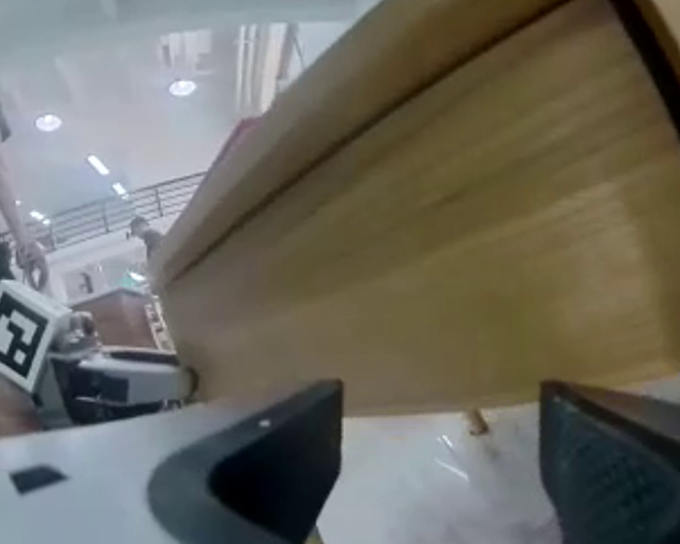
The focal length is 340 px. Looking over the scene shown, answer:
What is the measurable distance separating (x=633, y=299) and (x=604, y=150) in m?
0.04

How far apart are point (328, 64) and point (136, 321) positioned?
2.06 m

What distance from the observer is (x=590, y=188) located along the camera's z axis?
0.07 meters

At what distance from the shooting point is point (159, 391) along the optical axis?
279 mm

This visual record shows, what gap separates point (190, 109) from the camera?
688.3cm

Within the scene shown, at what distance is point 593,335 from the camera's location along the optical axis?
0.08m

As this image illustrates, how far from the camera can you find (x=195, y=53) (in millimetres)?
5446

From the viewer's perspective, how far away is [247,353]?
0.748ft

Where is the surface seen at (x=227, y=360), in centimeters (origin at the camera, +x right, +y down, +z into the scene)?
(-8.2, 6.4, 25.3)

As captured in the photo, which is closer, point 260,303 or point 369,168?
point 369,168

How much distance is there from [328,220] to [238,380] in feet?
0.55

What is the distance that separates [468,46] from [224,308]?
0.676 ft

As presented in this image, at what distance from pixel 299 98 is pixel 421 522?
0.60 metres

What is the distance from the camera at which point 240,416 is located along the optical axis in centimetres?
8.1

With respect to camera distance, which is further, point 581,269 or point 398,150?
point 398,150

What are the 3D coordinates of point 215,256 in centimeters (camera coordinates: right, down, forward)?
(-7.7, -0.9, 21.7)

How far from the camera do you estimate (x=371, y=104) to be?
9.5cm

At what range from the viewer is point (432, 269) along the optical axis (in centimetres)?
11.1

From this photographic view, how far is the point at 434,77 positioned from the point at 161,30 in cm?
310.5

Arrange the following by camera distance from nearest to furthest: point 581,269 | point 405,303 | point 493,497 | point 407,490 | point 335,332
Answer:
point 581,269 → point 405,303 → point 335,332 → point 493,497 → point 407,490

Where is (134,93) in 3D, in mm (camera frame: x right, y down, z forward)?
(-4264, -3278, 6060)

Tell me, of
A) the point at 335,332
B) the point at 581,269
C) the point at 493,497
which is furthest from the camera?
the point at 493,497

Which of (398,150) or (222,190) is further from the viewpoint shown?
(222,190)
